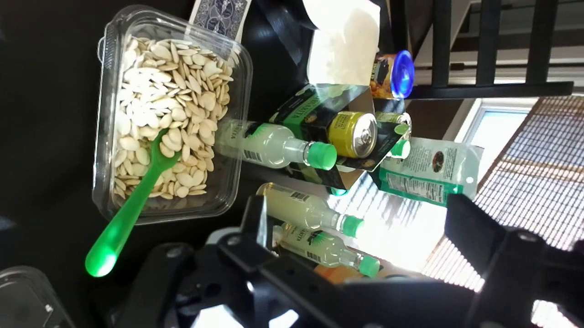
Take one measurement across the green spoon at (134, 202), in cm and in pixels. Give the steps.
Actual size ≈ 12.1 cm
Edges: (93, 275), (162, 154)
Size in the image = √((162 - 93)² + (275 - 154)²) = 139 px
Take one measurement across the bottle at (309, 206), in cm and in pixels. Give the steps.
Actual size ≈ 4.5 cm
Edges: (304, 227), (313, 195)
Size in the image = √((313 - 304)² + (227 - 195)²) = 33 px
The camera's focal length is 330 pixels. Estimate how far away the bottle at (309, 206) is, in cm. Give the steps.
Depth = focal length · actual size / size in the image = 330 · 4.5 / 33 = 45.0 cm
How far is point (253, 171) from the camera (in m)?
0.481
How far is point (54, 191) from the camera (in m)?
0.302
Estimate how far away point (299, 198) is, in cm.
44.0
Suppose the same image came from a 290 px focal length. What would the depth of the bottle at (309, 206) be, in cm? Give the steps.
Depth = focal length · actual size / size in the image = 290 · 4.5 / 33 = 39.5 cm
